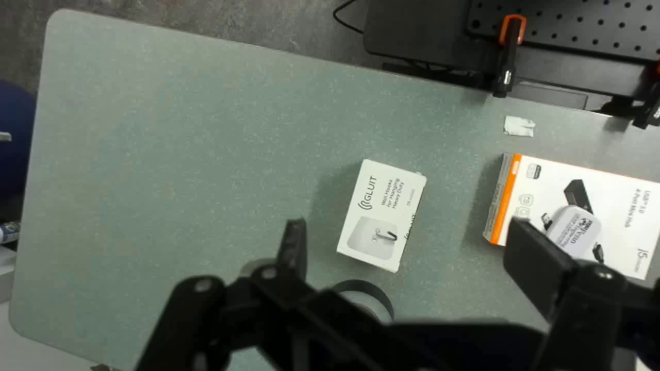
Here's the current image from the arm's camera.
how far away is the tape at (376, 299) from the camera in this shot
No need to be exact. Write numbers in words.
Fifty-six centimetres.

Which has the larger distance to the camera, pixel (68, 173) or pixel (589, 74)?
Pixel (68, 173).

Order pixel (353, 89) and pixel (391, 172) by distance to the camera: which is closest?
Pixel (391, 172).

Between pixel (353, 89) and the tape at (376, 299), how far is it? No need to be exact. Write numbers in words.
Thirty-two centimetres.

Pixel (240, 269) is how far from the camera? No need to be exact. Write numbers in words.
Sixty-four centimetres.

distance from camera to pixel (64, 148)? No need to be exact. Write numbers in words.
Sixty-eight centimetres.

